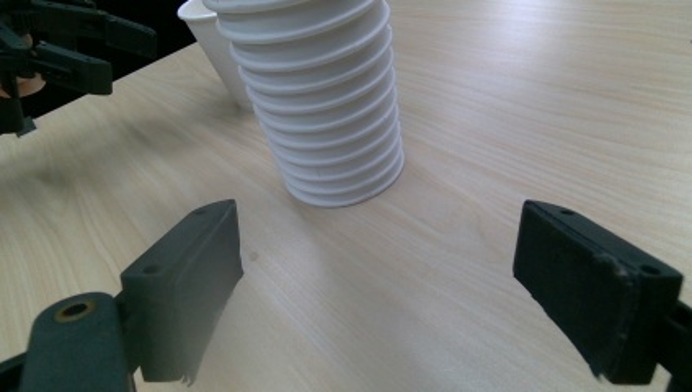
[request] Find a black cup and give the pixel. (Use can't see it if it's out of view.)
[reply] can't see it
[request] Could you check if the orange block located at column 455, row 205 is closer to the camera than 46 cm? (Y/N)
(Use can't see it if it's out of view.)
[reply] can't see it
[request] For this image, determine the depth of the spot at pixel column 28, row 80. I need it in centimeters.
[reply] 26.9
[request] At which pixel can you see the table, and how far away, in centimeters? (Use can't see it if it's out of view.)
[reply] column 505, row 98, 27.4 cm
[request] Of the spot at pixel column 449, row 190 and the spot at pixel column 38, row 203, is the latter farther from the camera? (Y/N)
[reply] Y
